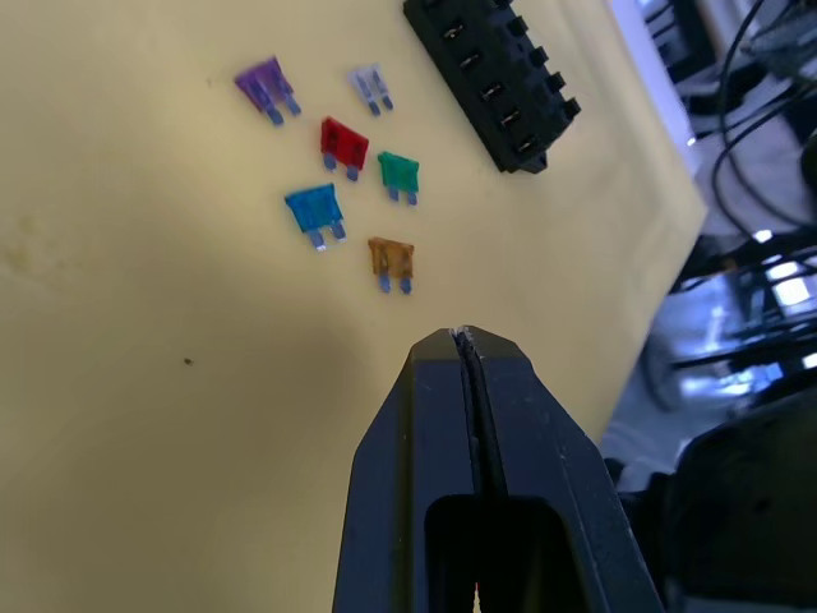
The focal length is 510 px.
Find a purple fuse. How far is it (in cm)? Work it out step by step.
Position in the image: (264, 87)
Edge pixels: (253, 67), (283, 122)
Size in the image = √((283 − 253)² + (122 − 67)²) = 63 px
True size ≈ 2.0 cm
Distance from the camera = focal length × true size ÷ size in the image = 510 × 2.0 ÷ 63 = 16.2 cm
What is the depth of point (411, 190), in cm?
20.2
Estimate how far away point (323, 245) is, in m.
0.164
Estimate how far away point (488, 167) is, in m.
0.259
